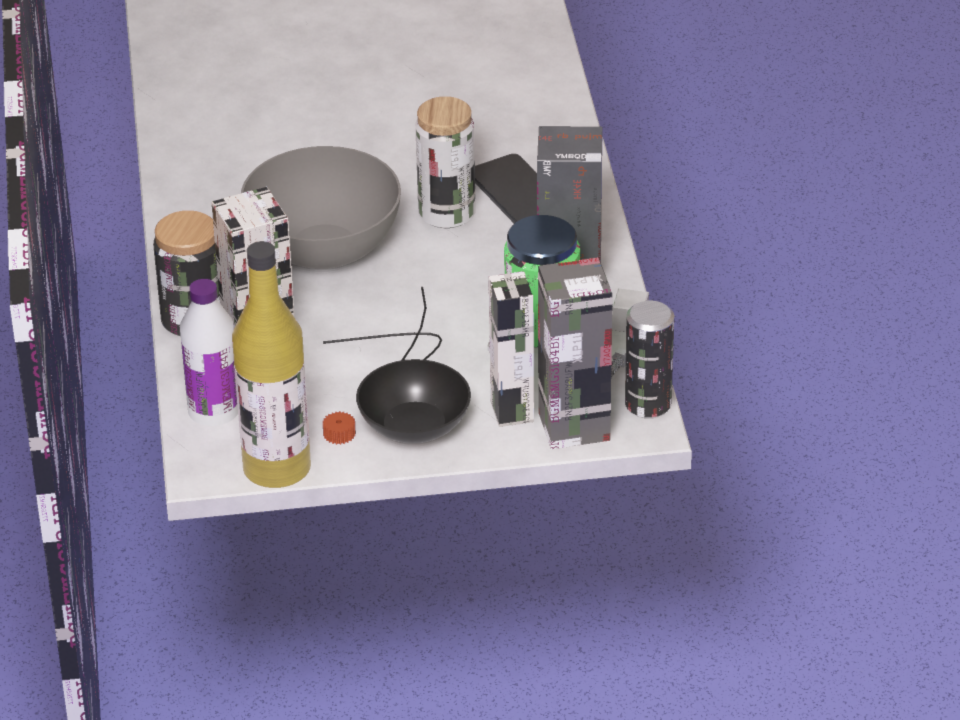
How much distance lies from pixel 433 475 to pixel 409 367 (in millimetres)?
152

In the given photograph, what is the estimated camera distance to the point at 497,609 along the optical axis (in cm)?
424.6

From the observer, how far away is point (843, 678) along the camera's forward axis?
4.135 m

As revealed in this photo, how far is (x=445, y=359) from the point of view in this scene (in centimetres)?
363.7

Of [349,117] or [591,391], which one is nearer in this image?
[591,391]

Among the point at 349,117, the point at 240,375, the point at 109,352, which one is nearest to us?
the point at 240,375

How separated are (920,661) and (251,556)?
92.3cm

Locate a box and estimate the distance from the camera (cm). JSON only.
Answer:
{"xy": [511, 349], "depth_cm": 347.3}

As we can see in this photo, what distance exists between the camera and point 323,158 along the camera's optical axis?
3.837 metres

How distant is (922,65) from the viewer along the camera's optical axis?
524.3 centimetres

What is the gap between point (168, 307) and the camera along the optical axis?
11.973ft

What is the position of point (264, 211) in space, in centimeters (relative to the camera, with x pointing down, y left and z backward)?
(-16.6, 24.1, -351.8)

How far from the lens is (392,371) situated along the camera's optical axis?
3.568 metres

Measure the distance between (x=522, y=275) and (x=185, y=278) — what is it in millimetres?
414

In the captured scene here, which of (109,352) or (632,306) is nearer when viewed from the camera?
(632,306)

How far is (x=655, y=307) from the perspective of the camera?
137.39 inches

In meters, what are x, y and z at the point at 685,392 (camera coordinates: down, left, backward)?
(0.047, -0.300, -4.594)

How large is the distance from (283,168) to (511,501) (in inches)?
30.78
